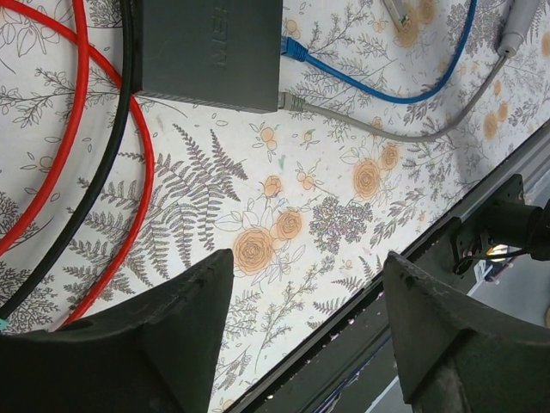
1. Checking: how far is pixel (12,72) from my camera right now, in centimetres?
Approximately 22.3 centimetres.
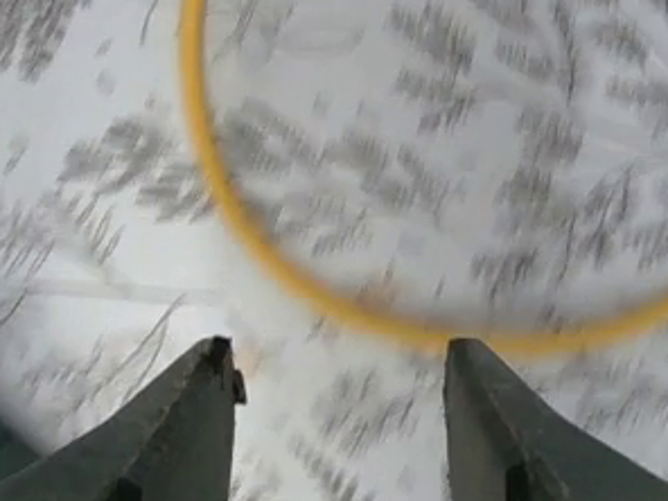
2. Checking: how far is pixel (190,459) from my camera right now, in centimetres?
Approximately 10.9 centimetres.
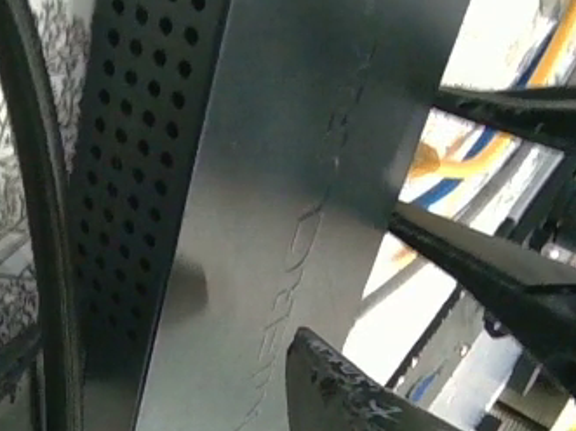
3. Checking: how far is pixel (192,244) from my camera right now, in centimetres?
Approximately 12.6 centimetres.
